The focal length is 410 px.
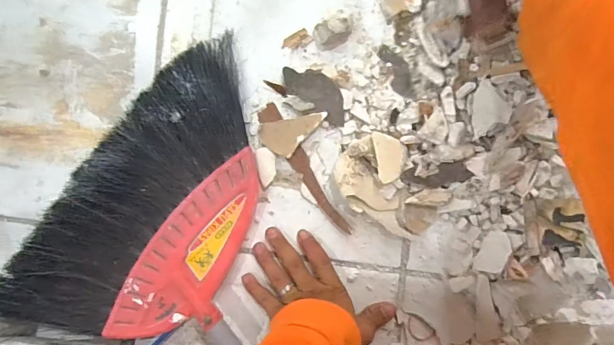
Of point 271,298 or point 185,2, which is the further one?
point 185,2

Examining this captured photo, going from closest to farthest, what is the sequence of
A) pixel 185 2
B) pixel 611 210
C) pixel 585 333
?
pixel 611 210 < pixel 585 333 < pixel 185 2

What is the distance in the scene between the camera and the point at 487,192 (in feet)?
1.373

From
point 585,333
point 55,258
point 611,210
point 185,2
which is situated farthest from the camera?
point 185,2

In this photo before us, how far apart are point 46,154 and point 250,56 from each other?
0.893 ft

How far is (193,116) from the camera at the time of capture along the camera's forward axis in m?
0.445

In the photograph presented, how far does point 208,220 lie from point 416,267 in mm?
228

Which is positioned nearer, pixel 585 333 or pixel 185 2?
pixel 585 333

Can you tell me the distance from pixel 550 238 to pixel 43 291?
0.518 metres

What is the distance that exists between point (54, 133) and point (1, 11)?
0.557 feet

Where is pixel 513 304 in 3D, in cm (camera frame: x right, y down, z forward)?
(20.8, 13.3, 41.7)

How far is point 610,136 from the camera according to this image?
0.244m

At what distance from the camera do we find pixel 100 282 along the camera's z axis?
0.437 meters

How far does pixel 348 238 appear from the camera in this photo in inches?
17.66

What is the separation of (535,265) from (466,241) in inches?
2.65

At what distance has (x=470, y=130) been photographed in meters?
0.415

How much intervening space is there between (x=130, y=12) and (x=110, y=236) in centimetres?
26.6

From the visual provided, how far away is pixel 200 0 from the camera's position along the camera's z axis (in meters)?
0.480

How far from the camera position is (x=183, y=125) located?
17.55 inches

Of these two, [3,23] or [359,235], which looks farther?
[3,23]

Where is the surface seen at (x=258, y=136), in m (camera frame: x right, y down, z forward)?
(-0.054, -0.041, 0.462)

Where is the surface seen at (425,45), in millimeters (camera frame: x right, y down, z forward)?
(122, -131, 426)

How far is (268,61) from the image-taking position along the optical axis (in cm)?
46.8
